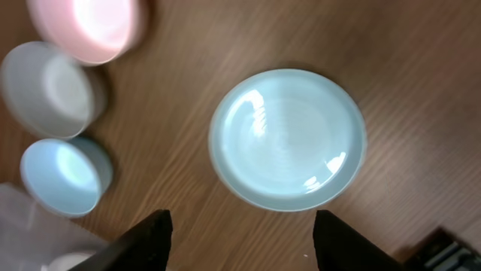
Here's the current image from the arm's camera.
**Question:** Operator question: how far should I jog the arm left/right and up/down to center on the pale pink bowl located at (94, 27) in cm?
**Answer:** Translate 18.4 centimeters left and 6.7 centimeters up.

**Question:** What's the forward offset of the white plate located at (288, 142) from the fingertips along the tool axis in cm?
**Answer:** About 20.8 centimeters, forward only.

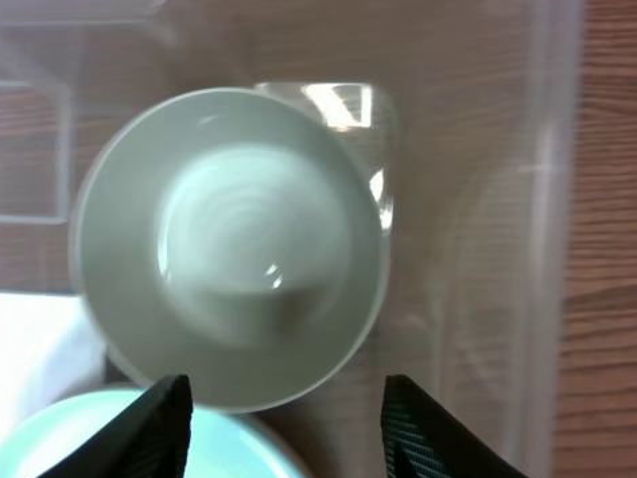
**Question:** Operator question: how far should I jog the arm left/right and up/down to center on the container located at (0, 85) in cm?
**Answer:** Translate 15.7 centimeters left and 5.0 centimeters up.

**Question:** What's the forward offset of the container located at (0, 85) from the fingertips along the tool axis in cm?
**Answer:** About 18.4 centimeters, forward only.

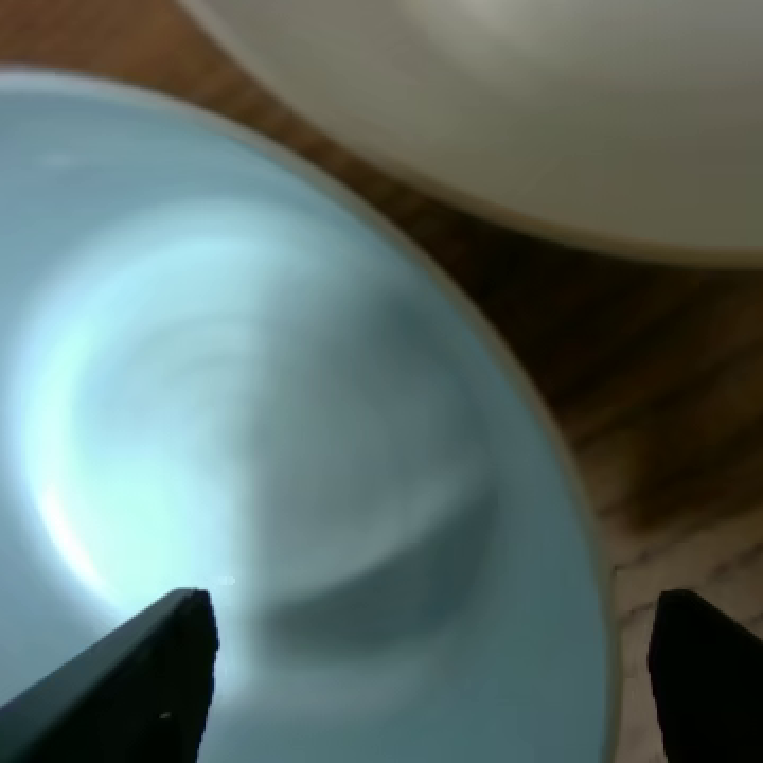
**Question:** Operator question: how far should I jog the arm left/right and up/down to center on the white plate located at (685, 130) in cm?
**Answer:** Translate 3.8 centimeters right and 6.3 centimeters up.

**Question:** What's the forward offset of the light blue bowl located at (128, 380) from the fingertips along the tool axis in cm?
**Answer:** About 4.3 centimeters, forward only.

